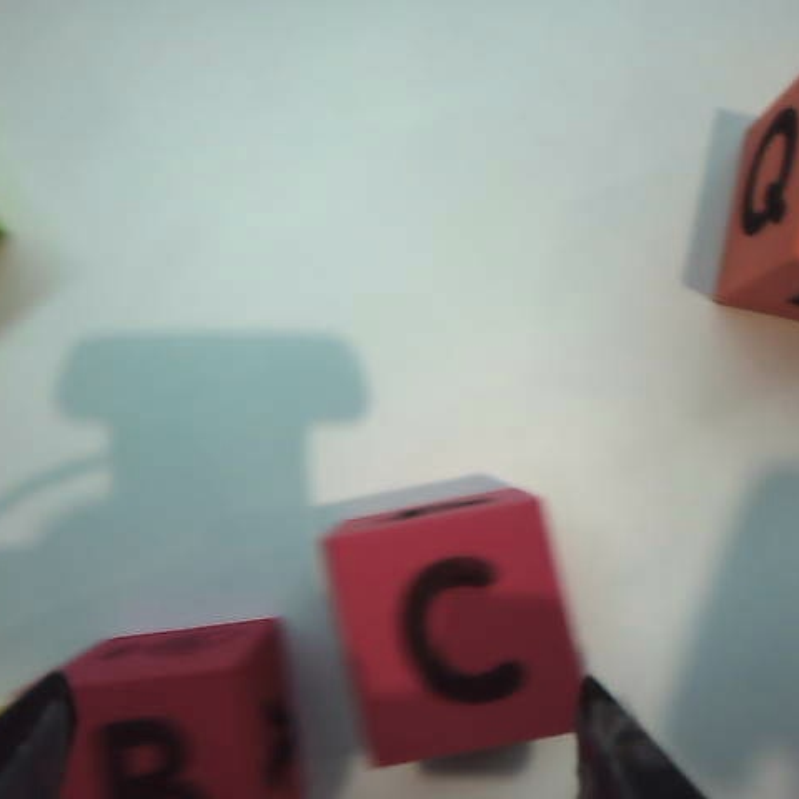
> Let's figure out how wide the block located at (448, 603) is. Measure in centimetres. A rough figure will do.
5
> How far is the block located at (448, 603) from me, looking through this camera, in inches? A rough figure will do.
7
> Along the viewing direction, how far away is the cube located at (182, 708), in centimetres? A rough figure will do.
17
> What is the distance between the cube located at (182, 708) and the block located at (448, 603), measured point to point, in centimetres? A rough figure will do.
6
